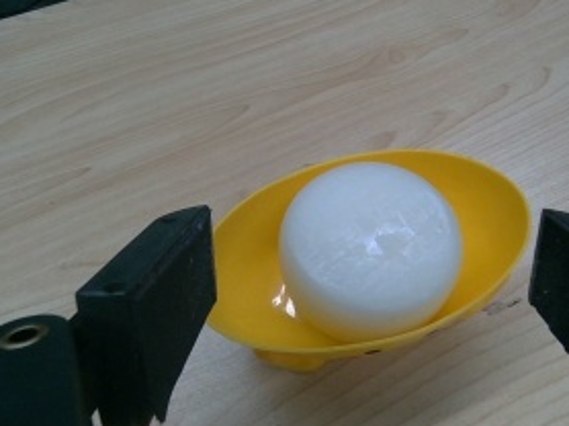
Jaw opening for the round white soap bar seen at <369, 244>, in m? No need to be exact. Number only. 0.06
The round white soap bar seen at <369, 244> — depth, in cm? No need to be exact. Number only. 15
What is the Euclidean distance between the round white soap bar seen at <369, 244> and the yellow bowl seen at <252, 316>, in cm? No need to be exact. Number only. 5
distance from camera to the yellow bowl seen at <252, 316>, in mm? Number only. 165
